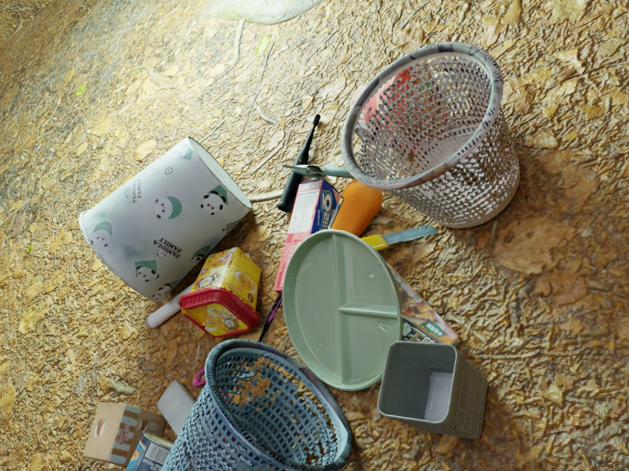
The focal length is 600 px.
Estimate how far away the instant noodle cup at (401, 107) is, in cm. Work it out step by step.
Edges: (358, 115), (448, 114)
Physical size across the view ≈ 14.6 cm
Size in the image = √((448 − 358)² + (115 − 114)²) = 90 px
Distance from the camera = focal length × physical size / size in the image = 600 × 14.6 / 90 = 97.3 cm
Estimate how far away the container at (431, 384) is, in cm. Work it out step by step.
Edges: (382, 378), (485, 397)
Physical size across the view ≈ 12.6 cm
Size in the image = √((485 − 382)² + (397 − 378)²) = 105 px
Distance from the camera = focal length × physical size / size in the image = 600 × 12.6 / 105 = 72.0 cm
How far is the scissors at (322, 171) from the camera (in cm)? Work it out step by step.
Edges: (283, 167), (347, 170)
Physical size across the view ≈ 11.1 cm
Size in the image = √((347 − 283)² + (170 − 167)²) = 64 px
Distance from the camera = focal length × physical size / size in the image = 600 × 11.1 / 64 = 104.1 cm
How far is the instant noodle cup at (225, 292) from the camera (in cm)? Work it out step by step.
Edges: (224, 250), (224, 337)
Physical size across the view ≈ 15.1 cm
Size in the image = 337 − 250 = 87 px
Distance from the camera = focal length × physical size / size in the image = 600 × 15.1 / 87 = 104.1 cm
